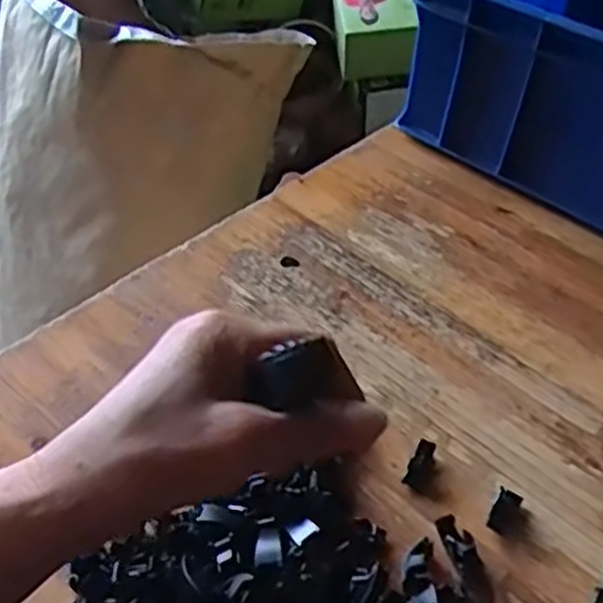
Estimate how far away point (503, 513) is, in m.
0.360
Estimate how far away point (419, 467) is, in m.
0.374
